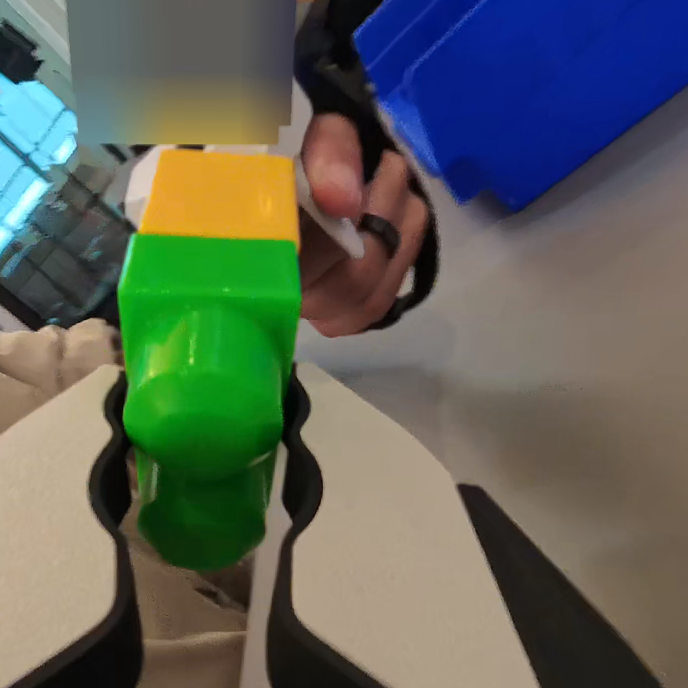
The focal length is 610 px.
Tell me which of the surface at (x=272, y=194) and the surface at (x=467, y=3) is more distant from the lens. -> the surface at (x=467, y=3)
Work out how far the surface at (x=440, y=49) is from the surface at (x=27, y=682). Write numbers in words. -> thirty-two centimetres
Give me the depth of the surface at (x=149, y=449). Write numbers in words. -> nine centimetres
